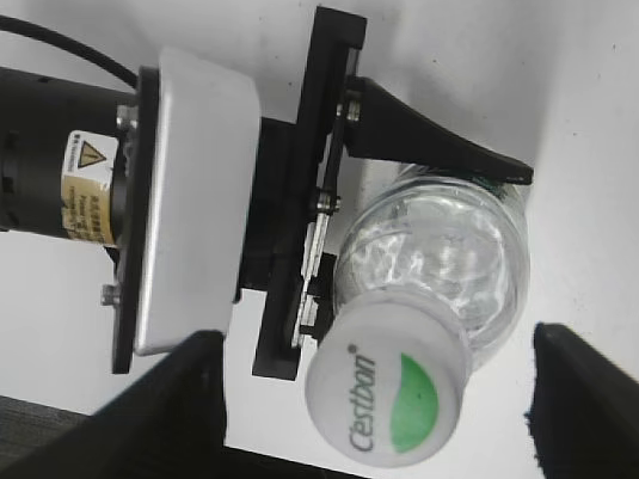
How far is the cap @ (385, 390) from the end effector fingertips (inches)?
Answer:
0.4 in.
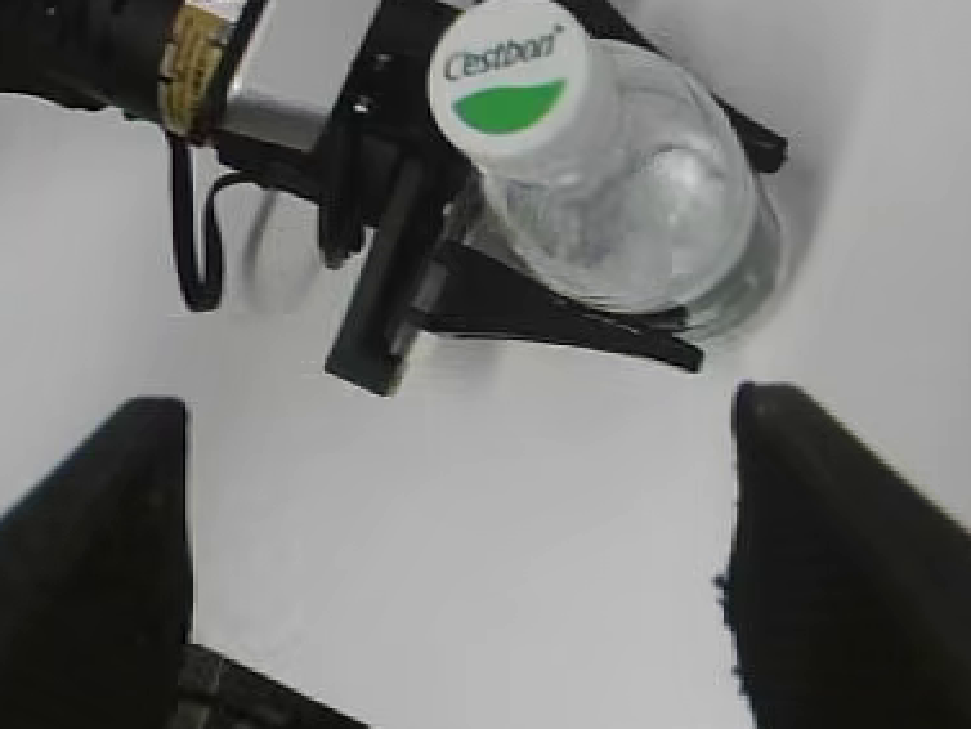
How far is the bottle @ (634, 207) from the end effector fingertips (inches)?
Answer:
5.9 in.
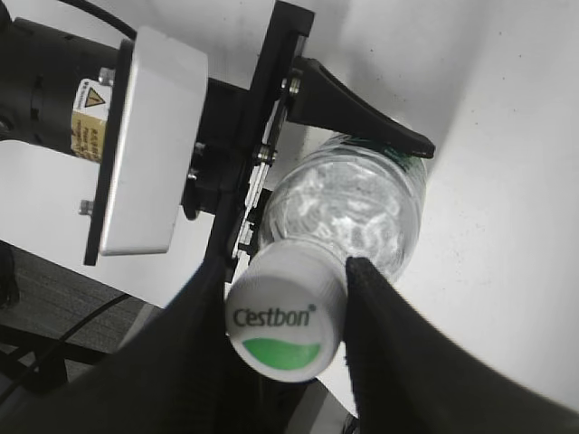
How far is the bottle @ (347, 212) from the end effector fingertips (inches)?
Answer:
1.9 in.
